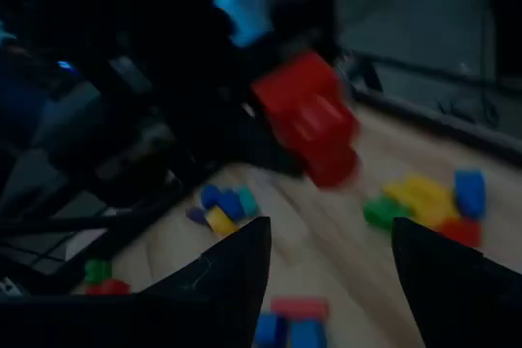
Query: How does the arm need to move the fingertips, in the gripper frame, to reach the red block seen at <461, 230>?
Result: Right: 172 millimeters, then down: 132 millimeters, then forward: 224 millimeters
